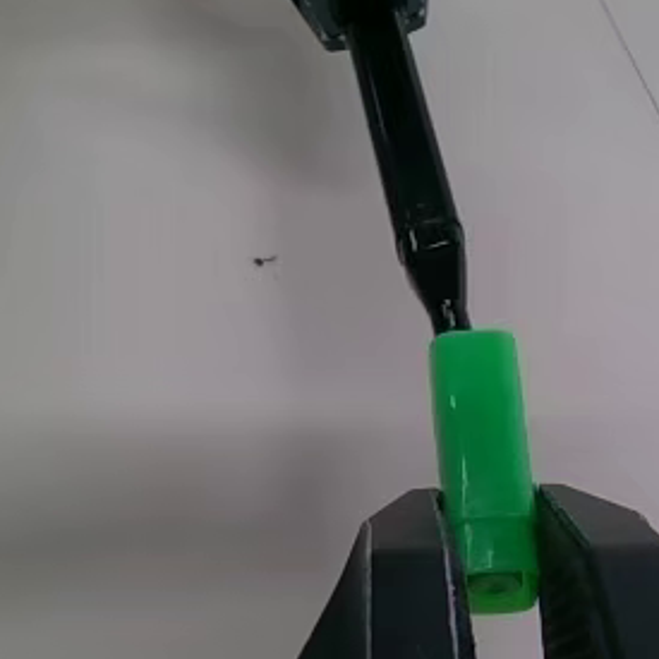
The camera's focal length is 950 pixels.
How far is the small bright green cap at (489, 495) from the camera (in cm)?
10.7
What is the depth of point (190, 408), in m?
0.194
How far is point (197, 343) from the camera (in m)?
0.203
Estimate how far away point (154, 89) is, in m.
0.233
